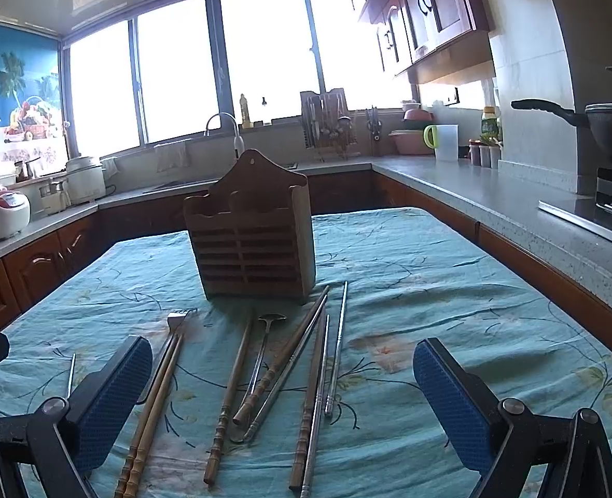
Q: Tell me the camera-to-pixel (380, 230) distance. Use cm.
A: 62.1
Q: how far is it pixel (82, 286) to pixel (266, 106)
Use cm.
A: 179.6
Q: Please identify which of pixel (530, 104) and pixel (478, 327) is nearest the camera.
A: pixel (478, 327)
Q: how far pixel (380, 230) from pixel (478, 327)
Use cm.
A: 36.0
